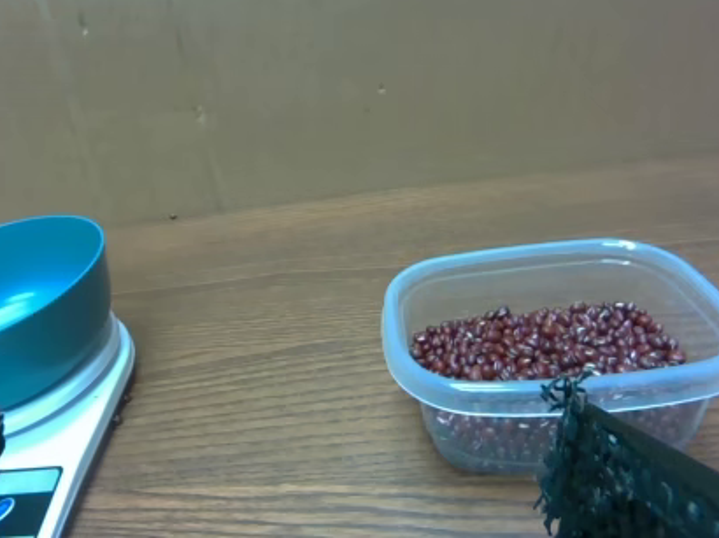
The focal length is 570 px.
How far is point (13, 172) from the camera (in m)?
0.66
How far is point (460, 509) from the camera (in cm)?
27.3
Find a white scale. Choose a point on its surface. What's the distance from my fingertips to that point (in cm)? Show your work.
Where the fingertips would meet: pixel (279, 428), depth ≈ 9.5 cm
White scale: pixel (58, 426), depth ≈ 34.3 cm
Forward = object depth - fingertip depth = 34.3 - 9.5 = 24.8 cm
Right of the fingertips ≈ -13.4 cm
Down from the fingertips ≈ 9.0 cm
Straight-line distance = √(forward² + right² + down²) = √(24.8² + (-13.4)² + 9.0²) = 29.6 cm
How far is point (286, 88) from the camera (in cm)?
58.3
